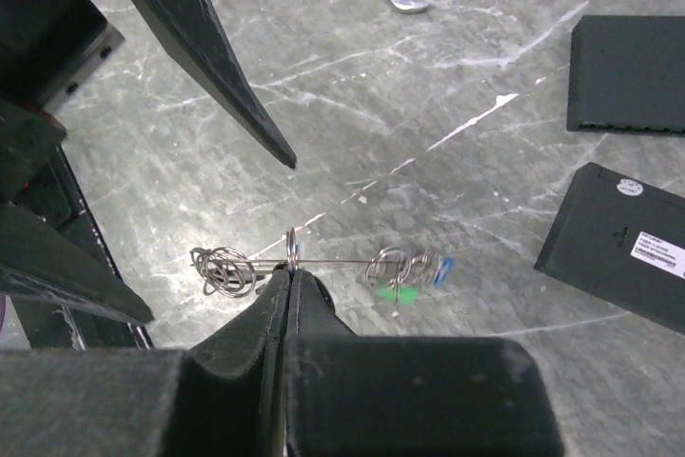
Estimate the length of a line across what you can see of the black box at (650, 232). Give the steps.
Actual size: about 10.1 cm
Opposite edges: (619, 305), (668, 192)
Size in pixels = sqrt((668 - 619)^2 + (305 - 192)^2) = 123 px
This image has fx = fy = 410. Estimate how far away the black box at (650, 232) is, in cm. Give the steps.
Distance from the camera = focal length * actual size / size in pixels = 410 * 10.1 / 123 = 33.7 cm
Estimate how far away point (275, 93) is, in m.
0.429
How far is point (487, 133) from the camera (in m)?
0.389
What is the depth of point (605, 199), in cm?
34.1
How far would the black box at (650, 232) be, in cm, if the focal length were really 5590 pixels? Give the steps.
Distance from the camera = focal length * actual size / size in pixels = 5590 * 10.1 / 123 = 459.0 cm
